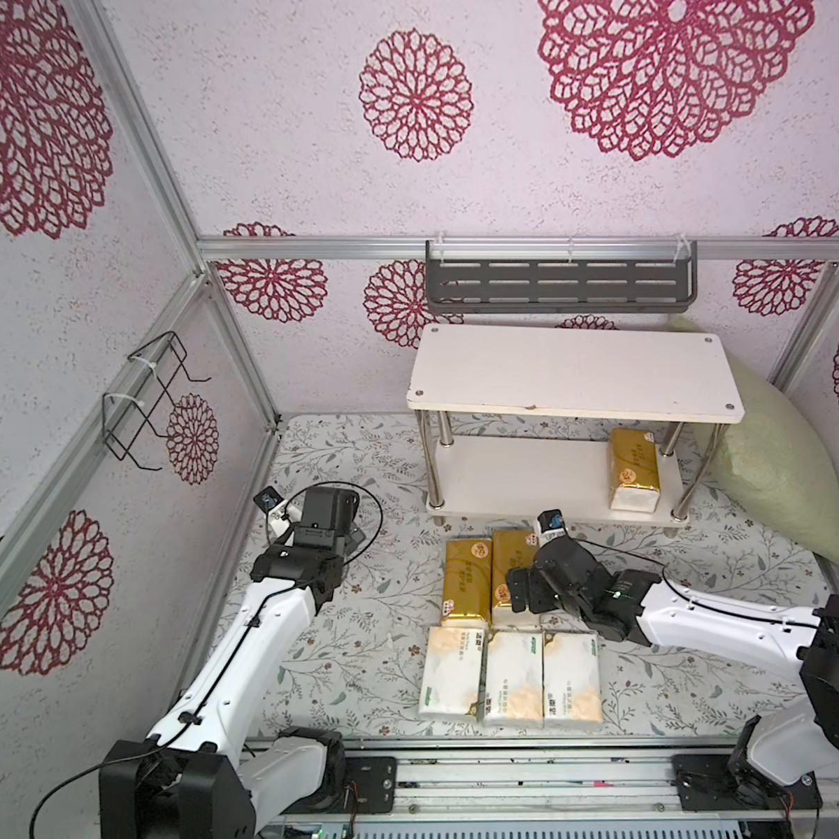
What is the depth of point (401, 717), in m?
0.82
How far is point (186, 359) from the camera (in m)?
0.88
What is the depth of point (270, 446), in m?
1.23
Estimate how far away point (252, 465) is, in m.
1.22
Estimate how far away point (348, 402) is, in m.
1.26
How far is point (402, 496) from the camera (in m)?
1.10
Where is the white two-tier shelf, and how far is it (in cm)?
(685, 374), 81.3 cm
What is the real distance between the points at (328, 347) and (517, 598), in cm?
70.4
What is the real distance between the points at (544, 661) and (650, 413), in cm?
42.1
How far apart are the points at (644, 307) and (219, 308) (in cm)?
81.8
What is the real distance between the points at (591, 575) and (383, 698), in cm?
42.3
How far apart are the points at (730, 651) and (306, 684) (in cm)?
65.5
